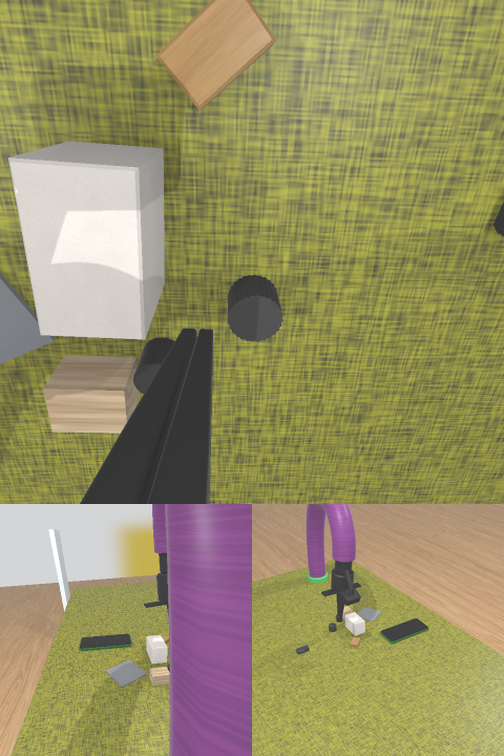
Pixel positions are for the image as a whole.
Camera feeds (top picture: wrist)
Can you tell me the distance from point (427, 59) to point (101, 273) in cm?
15.2

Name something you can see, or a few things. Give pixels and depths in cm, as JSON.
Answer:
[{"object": "block", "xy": [93, 236], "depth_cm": 11.6}, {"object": "cap", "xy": [254, 309], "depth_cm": 16.3}]

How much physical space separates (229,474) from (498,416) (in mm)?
182

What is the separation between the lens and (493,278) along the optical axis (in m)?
0.19

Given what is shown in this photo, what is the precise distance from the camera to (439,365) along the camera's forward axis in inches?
8.30

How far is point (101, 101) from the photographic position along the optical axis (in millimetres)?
142

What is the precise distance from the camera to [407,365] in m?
0.21

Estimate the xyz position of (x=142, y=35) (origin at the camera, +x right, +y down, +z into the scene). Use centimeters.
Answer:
(-4.2, -8.4, 13.4)

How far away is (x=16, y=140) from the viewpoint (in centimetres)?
14.6

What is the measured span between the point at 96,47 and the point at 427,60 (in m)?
0.13

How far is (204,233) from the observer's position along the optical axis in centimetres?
16.8

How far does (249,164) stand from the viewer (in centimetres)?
15.6

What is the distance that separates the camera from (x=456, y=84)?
5.84 inches

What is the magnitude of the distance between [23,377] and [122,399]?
6.9cm

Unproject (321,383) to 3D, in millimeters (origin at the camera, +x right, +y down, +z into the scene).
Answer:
(42, 79, 211)
